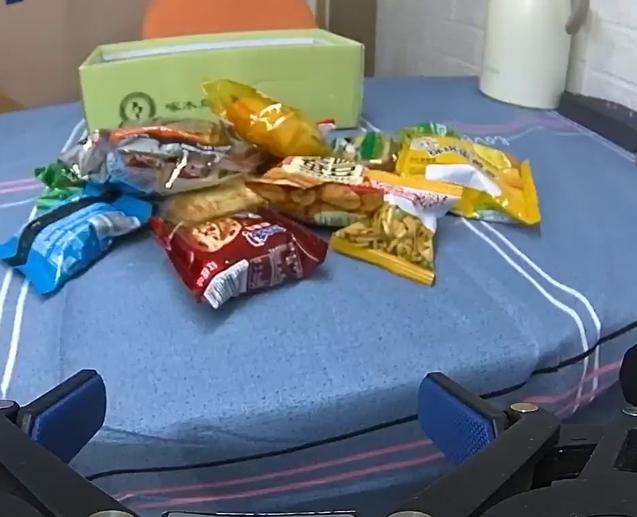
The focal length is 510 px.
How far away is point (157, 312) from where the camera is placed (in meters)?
0.265

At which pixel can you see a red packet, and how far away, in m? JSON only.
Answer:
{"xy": [249, 256], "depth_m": 0.271}

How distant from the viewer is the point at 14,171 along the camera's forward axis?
17.03 inches

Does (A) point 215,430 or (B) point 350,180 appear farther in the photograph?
(B) point 350,180

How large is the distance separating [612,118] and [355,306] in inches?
20.25

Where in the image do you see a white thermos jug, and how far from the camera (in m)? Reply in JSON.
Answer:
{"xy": [532, 18], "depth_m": 0.607}

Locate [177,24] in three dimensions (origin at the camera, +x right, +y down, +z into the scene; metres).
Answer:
(-0.262, -0.452, 0.881)

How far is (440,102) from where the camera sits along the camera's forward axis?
0.653m

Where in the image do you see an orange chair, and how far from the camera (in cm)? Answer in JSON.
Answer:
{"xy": [229, 7], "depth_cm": 91.0}

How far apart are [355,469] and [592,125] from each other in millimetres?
586

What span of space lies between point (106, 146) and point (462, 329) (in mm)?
242

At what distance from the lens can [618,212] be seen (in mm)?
392

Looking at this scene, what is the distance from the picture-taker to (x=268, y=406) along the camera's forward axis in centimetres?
21.5

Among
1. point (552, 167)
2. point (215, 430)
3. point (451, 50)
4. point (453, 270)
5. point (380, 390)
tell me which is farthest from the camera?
point (451, 50)

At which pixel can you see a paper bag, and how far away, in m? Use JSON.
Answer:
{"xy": [52, 14], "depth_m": 0.864}

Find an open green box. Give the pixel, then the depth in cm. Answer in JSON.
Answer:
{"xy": [153, 76], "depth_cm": 44.9}

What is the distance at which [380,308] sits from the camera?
0.910ft

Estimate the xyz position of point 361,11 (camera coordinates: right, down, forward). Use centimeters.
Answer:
(13.4, -69.2, 131.0)

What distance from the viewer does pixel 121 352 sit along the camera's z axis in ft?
0.780

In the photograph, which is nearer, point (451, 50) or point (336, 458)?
point (336, 458)

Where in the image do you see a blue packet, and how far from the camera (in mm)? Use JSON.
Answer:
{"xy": [72, 239], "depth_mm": 286}

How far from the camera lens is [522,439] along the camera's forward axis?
8.6cm

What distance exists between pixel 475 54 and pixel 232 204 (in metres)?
0.805
